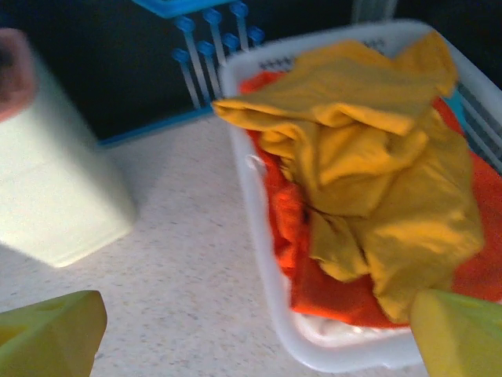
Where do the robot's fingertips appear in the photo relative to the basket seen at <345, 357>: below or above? The robot's fingertips appear above the basket seen at <345, 357> in the photo.
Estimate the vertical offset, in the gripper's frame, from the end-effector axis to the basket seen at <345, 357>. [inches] I'd say 4.2 inches down.
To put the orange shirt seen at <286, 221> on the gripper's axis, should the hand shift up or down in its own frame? Go down.
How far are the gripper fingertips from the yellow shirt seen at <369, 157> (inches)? I'd put it at 6.8 inches.
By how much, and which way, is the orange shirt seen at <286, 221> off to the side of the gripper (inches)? About 0.9 inches to the right, I think.
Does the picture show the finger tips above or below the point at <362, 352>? In the picture, the finger tips are above the point at <362, 352>.
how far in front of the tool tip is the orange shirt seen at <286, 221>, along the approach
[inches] 5.0 inches more.
